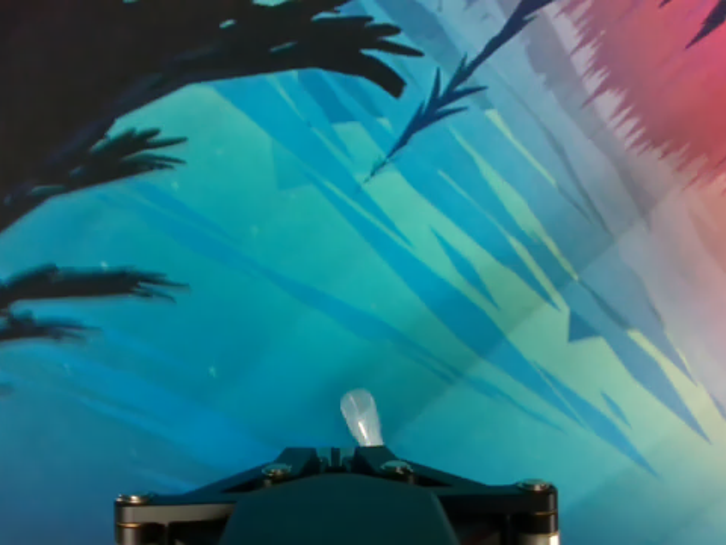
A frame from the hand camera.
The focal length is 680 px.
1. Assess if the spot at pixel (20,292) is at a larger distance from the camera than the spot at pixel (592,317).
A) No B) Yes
A) No
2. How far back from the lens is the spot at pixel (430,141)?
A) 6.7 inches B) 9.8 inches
B) 9.8 inches
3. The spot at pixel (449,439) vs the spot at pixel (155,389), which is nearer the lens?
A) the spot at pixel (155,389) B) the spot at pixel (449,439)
A) the spot at pixel (155,389)
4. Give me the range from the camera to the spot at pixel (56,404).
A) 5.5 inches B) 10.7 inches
B) 10.7 inches
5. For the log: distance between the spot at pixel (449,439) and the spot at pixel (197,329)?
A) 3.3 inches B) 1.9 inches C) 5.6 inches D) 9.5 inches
C) 5.6 inches
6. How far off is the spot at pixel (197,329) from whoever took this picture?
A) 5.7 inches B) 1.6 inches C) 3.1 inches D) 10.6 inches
D) 10.6 inches
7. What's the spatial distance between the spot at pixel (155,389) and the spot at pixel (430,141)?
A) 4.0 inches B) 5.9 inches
B) 5.9 inches
